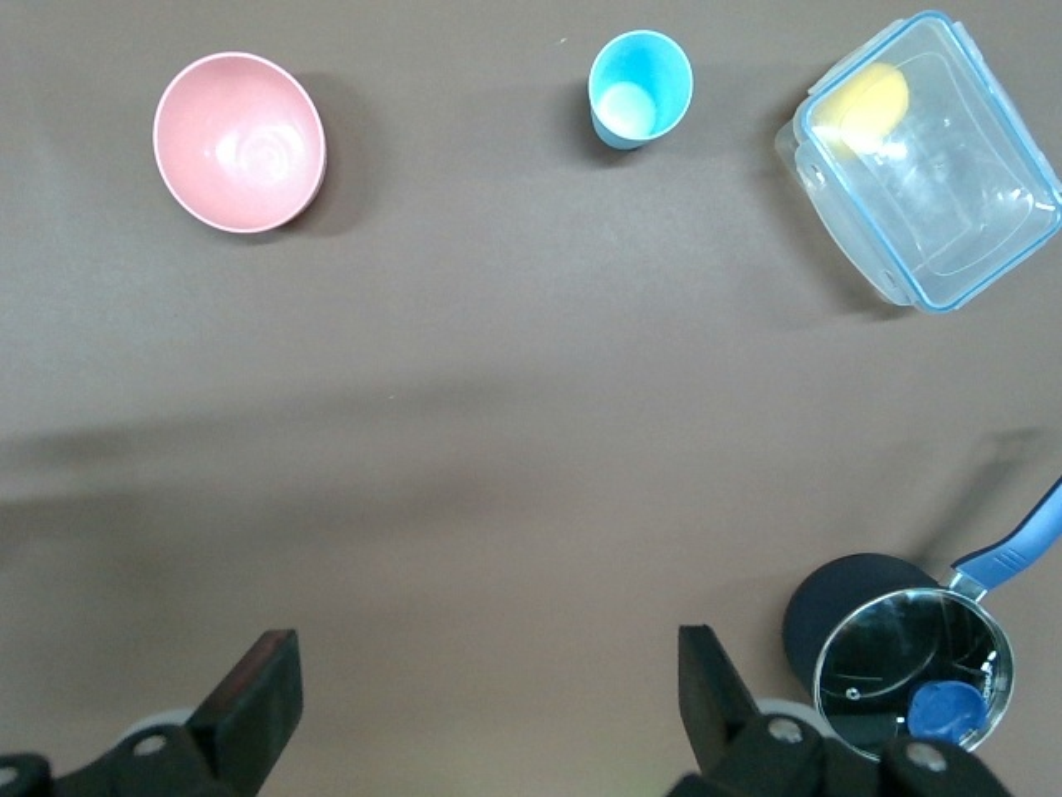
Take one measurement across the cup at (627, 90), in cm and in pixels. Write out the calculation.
Physical span ~ 8.3 cm
Opposite edges: (590, 95), (692, 82)
Apparent span = sqrt((692 - 590)**2 + (95 - 82)**2) = 103 px
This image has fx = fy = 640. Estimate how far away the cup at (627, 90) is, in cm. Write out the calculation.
Distance = focal length * physical span / apparent span = 640 * 8.3 / 103 = 51.6 cm
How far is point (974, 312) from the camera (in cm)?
57.4
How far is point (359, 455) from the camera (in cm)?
60.0
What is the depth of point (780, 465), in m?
0.598
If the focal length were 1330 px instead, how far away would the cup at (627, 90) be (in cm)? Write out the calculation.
Distance = focal length * physical span / apparent span = 1330 * 8.3 / 103 = 107.2 cm
